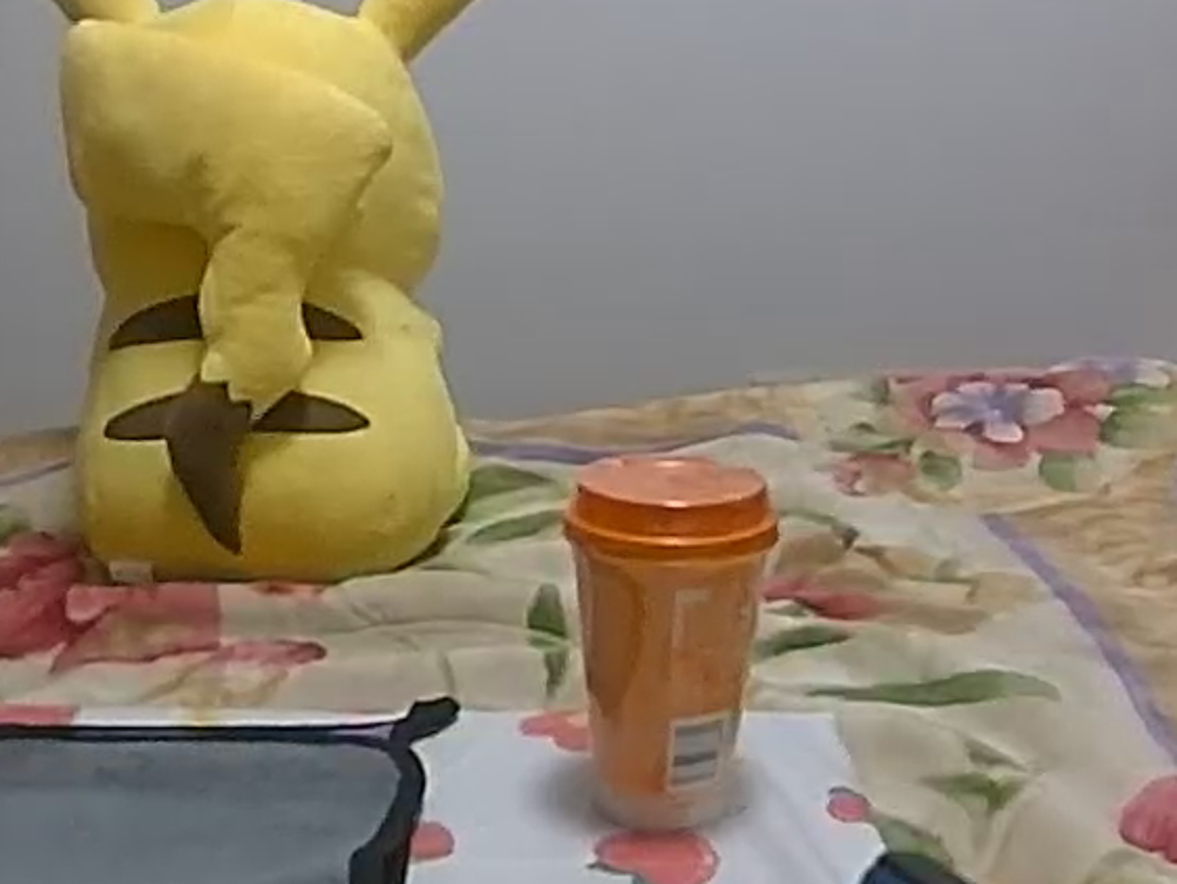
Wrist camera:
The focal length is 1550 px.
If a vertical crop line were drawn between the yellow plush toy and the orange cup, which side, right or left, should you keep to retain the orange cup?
Right.
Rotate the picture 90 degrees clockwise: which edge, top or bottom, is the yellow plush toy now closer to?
Top.
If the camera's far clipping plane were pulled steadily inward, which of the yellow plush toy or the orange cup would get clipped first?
The yellow plush toy.
